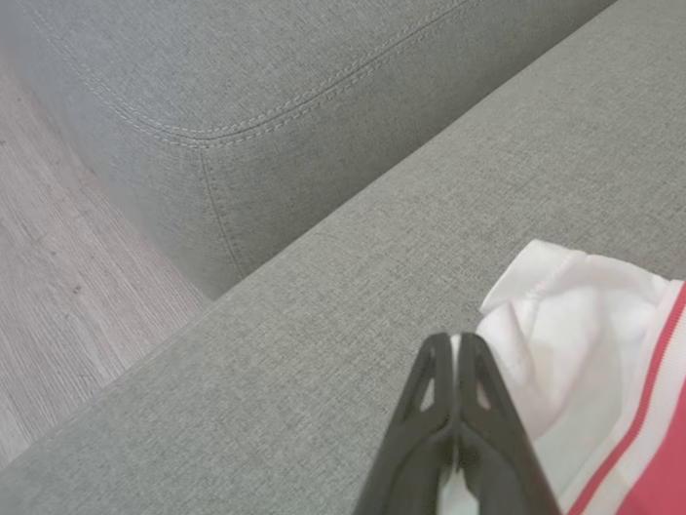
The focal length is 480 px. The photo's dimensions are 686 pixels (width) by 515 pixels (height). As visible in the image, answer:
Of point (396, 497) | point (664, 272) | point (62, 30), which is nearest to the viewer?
point (396, 497)

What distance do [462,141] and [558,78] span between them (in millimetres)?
71

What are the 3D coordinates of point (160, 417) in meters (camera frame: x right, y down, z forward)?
(-0.073, 0.065, 0.205)

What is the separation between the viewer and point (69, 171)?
788mm

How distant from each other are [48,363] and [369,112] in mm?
519

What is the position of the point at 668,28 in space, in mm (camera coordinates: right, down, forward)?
(189, -137, 256)

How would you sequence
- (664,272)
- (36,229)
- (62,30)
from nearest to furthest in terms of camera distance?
(664,272), (62,30), (36,229)

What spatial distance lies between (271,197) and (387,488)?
0.943 feet

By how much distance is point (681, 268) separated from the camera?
0.565ft

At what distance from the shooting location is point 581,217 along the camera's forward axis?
197mm

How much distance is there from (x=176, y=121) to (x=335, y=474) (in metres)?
0.247

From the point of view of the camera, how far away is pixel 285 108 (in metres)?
0.323

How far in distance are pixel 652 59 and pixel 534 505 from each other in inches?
10.86

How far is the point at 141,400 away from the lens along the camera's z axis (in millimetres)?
217

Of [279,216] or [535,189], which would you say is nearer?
[535,189]

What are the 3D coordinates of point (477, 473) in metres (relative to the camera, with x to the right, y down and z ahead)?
(0.020, 0.034, 0.069)

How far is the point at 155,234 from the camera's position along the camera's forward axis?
15.98 inches

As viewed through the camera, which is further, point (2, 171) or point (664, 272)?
point (2, 171)

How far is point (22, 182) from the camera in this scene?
0.793 meters

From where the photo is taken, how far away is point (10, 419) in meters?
0.605

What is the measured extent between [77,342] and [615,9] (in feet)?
2.148

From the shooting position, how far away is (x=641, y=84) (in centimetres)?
23.4
